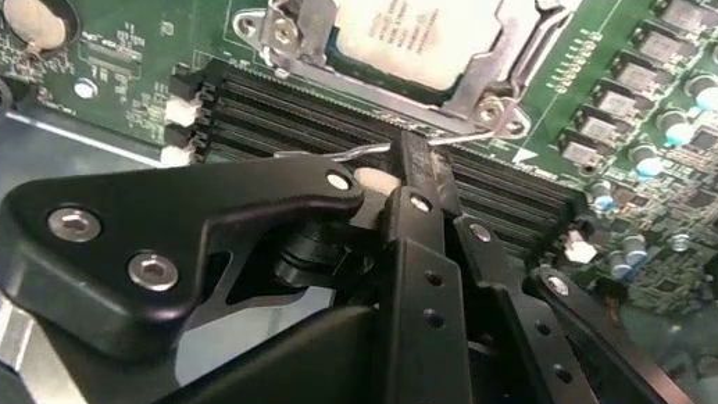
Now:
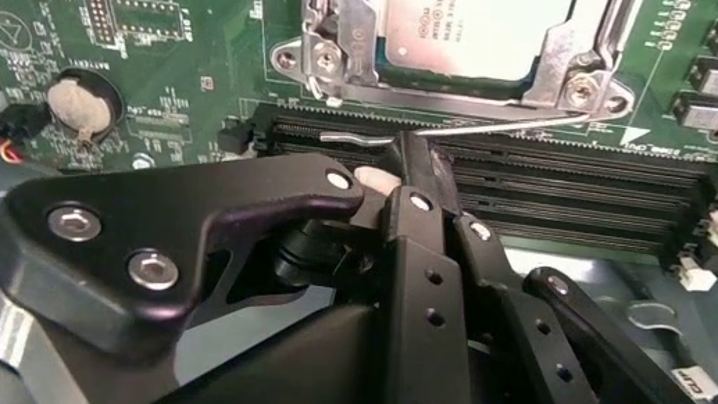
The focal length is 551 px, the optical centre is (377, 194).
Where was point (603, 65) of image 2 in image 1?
[511, 94]
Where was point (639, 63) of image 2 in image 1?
[539, 98]
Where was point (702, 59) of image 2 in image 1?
[585, 106]
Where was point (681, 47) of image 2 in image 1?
[572, 94]
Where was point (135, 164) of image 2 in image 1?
[77, 88]
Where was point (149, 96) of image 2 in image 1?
[107, 27]
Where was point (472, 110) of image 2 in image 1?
[399, 107]
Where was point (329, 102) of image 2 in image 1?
[277, 72]
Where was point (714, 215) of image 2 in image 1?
[572, 234]
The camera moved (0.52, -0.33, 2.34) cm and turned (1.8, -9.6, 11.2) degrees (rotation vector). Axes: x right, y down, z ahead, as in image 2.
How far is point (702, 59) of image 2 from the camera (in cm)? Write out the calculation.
Match in image 1: (585, 106)
Lens distortion: small
Corrected for the turn = (585, 106) rotated by (-1.8, 9.6, -11.2) degrees = (675, 66)
Disparity in x = 675 - 702 = -27 px
Pixels from centre = 675 - 377 = 298 px
Depth = (focal length * move right - pixels from centre * move ahead) / disparity = (551 * 0.52 - 298 * 2.34) / (-27) = (286.52 - 697.32) / (-27) = -410.8 / (-27) = 15.2 cm
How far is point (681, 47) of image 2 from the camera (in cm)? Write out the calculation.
Match in image 1: (572, 94)
Lens distortion: small
Corrected for the turn = (572, 94) rotated by (-1.8, 9.6, -11.2) degrees = (657, 57)
Disparity in x = 657 - 681 = -24 px
Pixels from centre = 657 - 377 = 280 px
Depth = (focal length * move right - pixels from centre * move ahead) / disparity = (551 * 0.52 - 280 * 2.34) / (-24) = (286.52 - 655.2) / (-24) = -368.68 / (-24) = 15.4 cm
